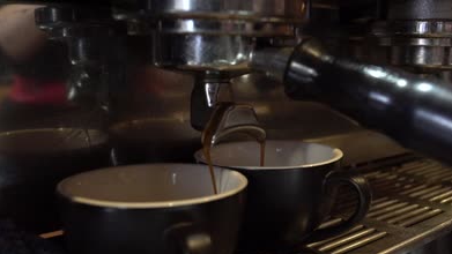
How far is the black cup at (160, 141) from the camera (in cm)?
50.1
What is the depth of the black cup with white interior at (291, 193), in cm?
38.0
